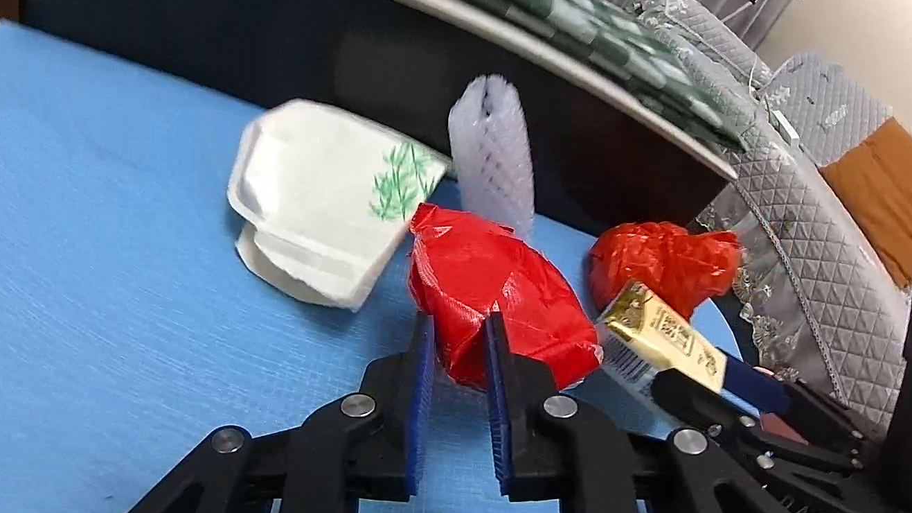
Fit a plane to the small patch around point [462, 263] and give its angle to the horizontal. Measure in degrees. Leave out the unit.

11

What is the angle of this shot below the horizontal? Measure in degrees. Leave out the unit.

44

